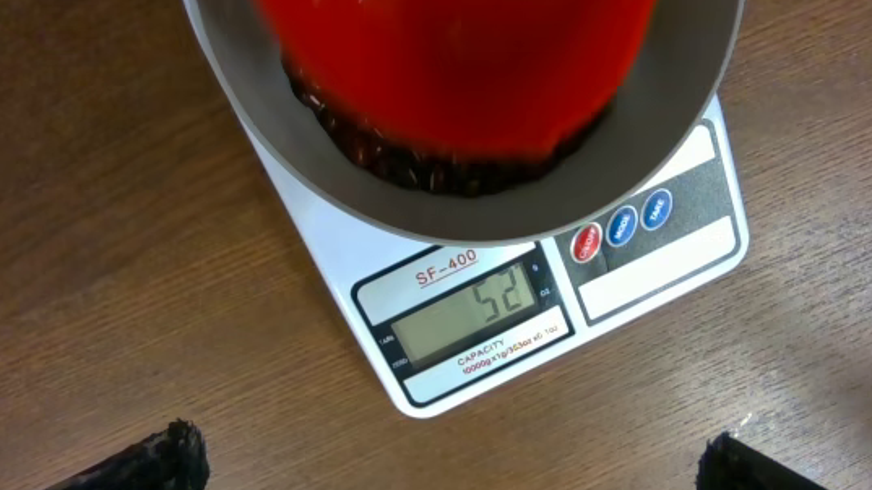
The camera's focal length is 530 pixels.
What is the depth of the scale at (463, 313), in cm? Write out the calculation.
Real size ~ 16.2 cm
Edge pixels: (323, 276), (747, 244)
Size in pixels = sqrt((747 - 323)**2 + (276 - 244)**2) = 425 px
Depth = focal length * real size / size in pixels = 530 * 16.2 / 425 = 20.2 cm
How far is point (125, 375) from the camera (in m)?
0.20
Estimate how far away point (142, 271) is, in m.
0.19
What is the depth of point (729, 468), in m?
0.09
